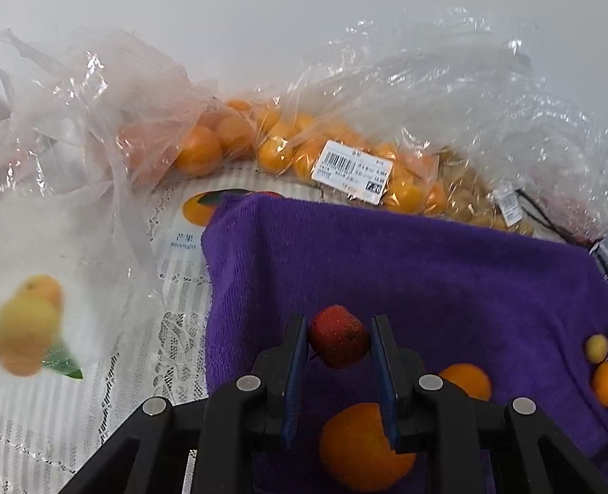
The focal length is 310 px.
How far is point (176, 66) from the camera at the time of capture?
172mm

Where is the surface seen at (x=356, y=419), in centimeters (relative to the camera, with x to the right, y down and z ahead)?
(1.9, 6.7, 10.6)

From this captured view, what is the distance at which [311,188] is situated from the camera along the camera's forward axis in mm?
248

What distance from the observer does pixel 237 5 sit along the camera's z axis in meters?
0.223

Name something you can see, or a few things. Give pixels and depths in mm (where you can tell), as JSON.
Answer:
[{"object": "fruit-print tablecloth", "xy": [39, 329]}, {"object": "purple towel", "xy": [444, 278], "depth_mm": 201}, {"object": "small red fruit", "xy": [339, 343], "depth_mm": 110}]

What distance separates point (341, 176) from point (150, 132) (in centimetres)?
14.5

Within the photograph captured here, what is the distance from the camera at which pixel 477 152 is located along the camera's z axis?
26.5cm

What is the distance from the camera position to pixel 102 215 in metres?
0.184

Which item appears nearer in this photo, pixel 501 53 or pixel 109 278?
pixel 109 278

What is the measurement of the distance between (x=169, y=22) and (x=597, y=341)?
0.484 metres

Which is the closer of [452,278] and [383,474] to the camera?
[383,474]

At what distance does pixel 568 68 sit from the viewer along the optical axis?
0.789 feet

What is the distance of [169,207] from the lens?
207 mm

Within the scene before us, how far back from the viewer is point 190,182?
23.1cm

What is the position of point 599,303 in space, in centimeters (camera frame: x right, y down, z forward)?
(27.7, 5.6, 19.3)

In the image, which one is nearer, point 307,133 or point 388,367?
point 388,367

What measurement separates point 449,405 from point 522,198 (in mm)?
283
